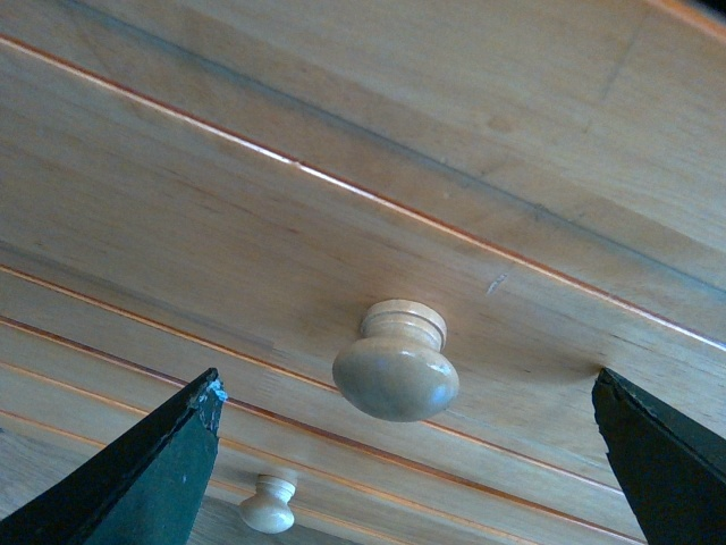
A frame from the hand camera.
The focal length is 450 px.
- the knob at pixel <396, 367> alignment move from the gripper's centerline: Left 2 millimetres / up 15 millimetres
